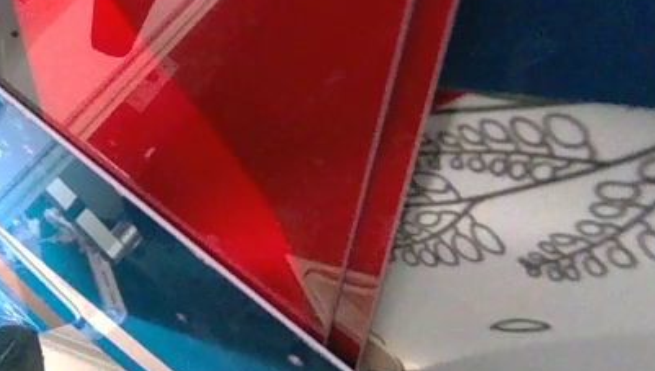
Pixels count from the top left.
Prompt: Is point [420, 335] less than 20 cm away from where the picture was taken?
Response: yes

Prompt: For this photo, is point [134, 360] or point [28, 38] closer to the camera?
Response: point [28, 38]

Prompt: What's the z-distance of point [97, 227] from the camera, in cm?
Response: 8.3 cm

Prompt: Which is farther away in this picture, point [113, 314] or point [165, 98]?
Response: point [113, 314]

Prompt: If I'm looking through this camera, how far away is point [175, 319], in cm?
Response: 8.8 cm

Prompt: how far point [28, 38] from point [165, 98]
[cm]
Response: 1.7 cm

